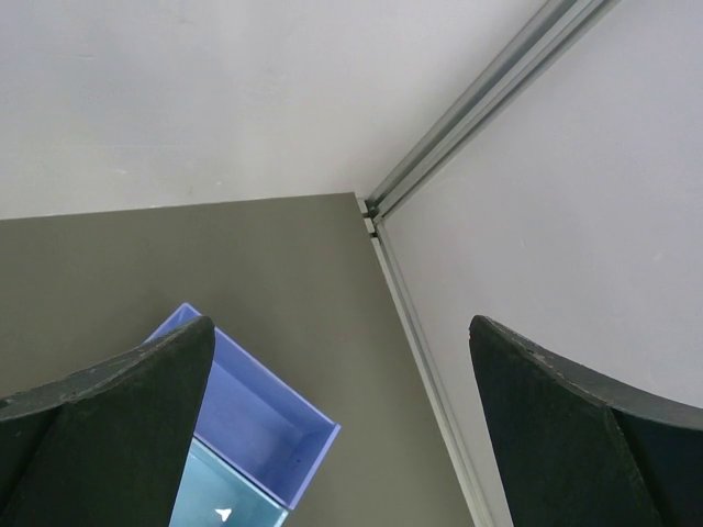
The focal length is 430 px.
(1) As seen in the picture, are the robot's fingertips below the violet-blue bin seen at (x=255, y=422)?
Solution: No.
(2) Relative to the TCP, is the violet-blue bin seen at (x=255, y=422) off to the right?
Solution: no
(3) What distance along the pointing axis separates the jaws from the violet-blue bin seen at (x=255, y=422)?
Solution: I'd say 6.8cm.
